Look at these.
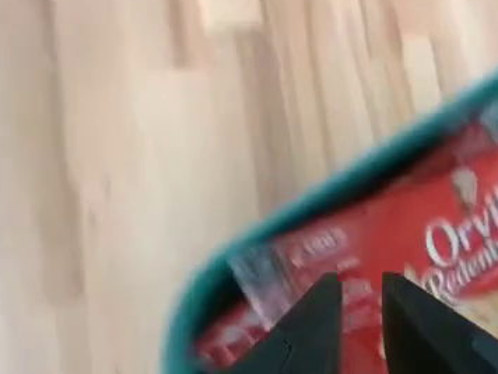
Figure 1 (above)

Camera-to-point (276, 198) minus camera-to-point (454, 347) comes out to 23.5 centimetres.
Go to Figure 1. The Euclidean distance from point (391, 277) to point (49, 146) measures 26.1 centimetres.
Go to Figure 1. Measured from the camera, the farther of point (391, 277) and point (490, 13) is point (490, 13).
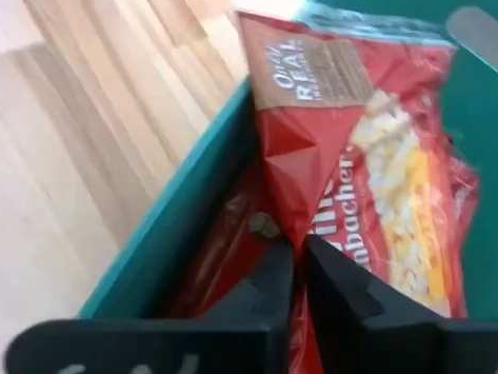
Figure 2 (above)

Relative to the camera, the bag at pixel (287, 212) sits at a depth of 9.9 centimetres.
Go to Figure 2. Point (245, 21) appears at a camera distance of 11.6 centimetres.
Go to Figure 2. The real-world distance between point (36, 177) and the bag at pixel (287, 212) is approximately 16.2 centimetres.
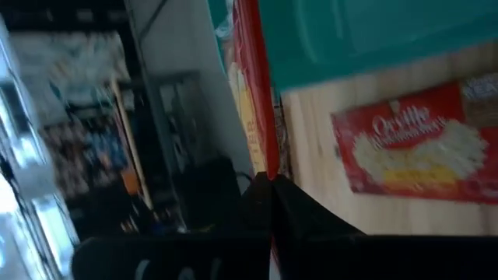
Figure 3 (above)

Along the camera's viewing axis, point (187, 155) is 304.3 centimetres out.
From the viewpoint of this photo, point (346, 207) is 32.9 centimetres away.
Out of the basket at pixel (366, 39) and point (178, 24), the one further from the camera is point (178, 24).
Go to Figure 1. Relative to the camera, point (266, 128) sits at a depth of 30.6 centimetres.
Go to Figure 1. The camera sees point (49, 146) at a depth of 30.3 centimetres.
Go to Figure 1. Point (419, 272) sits 16.5 centimetres from the camera.
